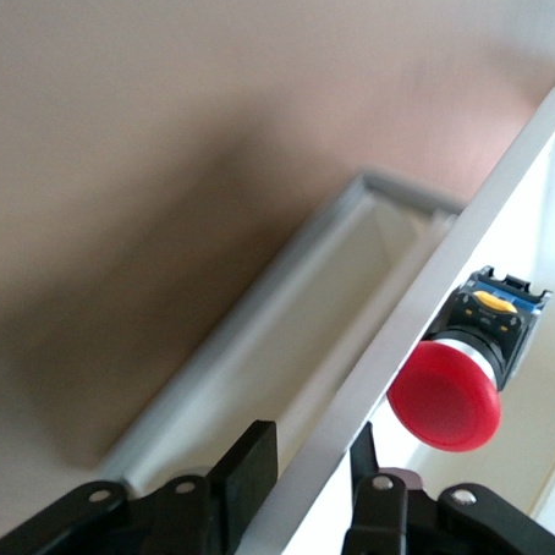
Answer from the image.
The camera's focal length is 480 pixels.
From what the wrist cam shows, up or down to be dead-on the red button? up
hmm, the red button... left of my hand or right? right
What distance separates the red button from the camera? A rough figure will do. ~7 inches
